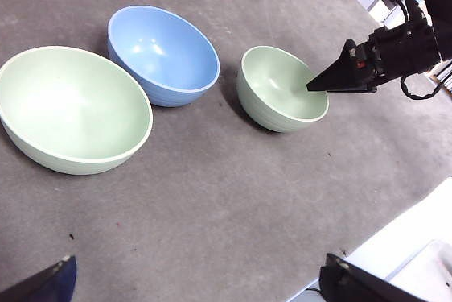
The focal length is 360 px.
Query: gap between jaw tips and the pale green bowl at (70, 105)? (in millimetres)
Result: 312
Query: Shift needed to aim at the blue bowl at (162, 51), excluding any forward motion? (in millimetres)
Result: left 50, then up 78
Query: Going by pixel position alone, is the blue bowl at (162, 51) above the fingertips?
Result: yes
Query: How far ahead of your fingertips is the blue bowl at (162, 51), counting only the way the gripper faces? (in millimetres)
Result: 411
